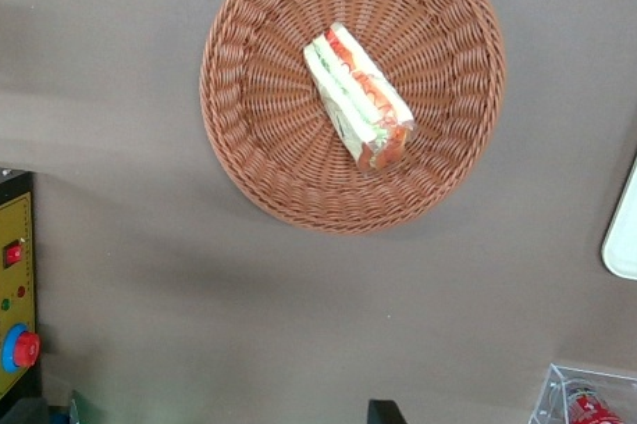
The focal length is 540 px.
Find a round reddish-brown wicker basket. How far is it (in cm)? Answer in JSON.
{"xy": [263, 160], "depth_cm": 58.8}
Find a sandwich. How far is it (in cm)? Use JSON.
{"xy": [359, 96], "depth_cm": 47.8}
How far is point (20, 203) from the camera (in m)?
0.617
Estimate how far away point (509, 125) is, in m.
0.570
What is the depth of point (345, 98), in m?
0.489
